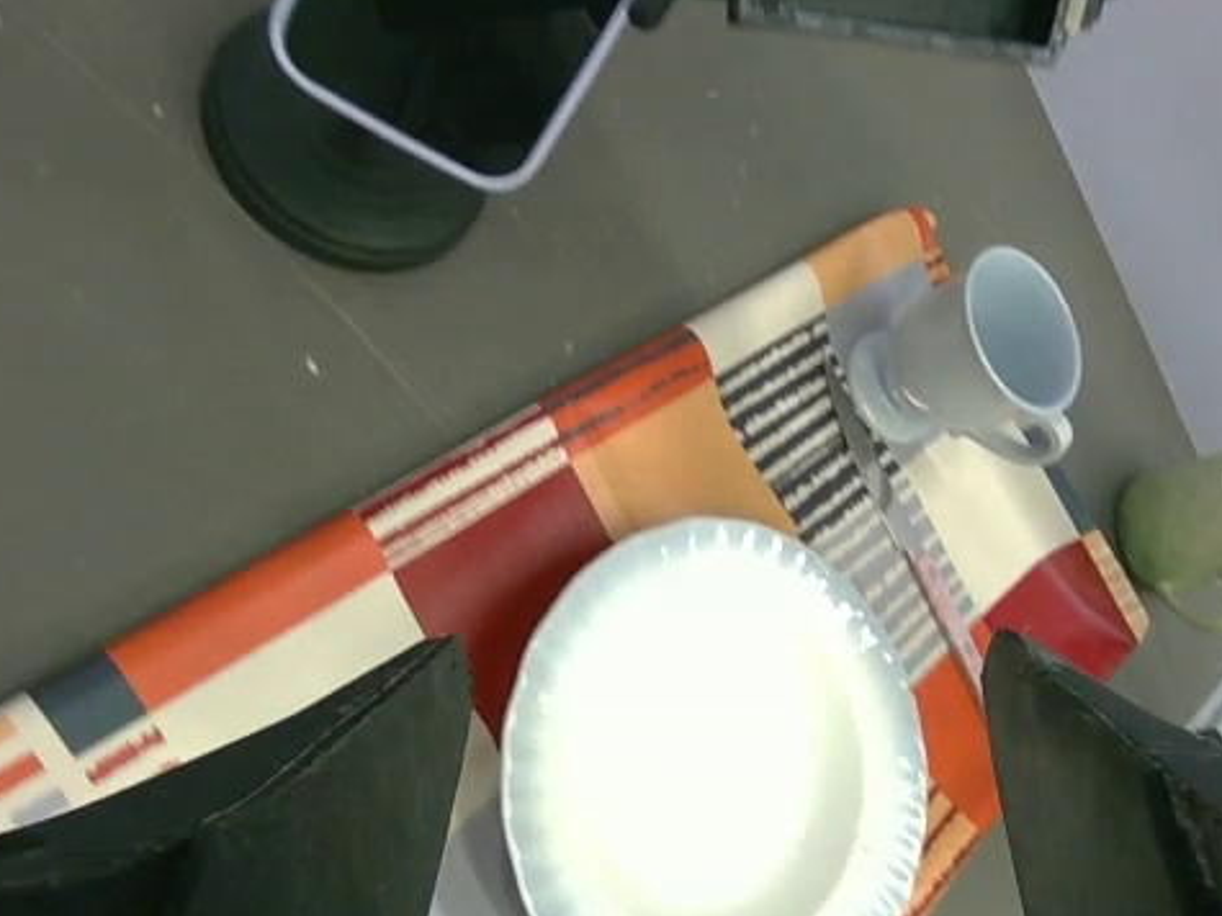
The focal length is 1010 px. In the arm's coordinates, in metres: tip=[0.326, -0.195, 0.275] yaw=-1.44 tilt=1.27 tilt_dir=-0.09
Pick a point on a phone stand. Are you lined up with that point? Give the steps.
Phone stand: at (346, 196)
Spot straight below the gripper: (315, 781)
Gap right in the image ≈ -0.022 m, after correcting for the viewing angle (in raw pixels, the point is right of the landing spot)
Gap up in the image ≈ 0.217 m
Image right, in the arm's axes = (cos(yaw), sin(yaw)) = (cos(-1.44), sin(-1.44)) = (0.130, -0.991)
Image up, in the arm's axes = (-sin(yaw), cos(yaw)) = (0.991, 0.130)
Move = gap right · image right + gap up · image up = -0.022 · (0.130, -0.991) + 0.217 · (0.991, 0.130) = (0.212, 0.050) m
Target = tip + move = (0.326, -0.195) + (0.212, 0.050) = (0.538, -0.145) m
Length of the move = √(0.212² + 0.050²) = 0.218 m
Lined up (within 0.02 m)? 0.218 ≥ 0.02, so no
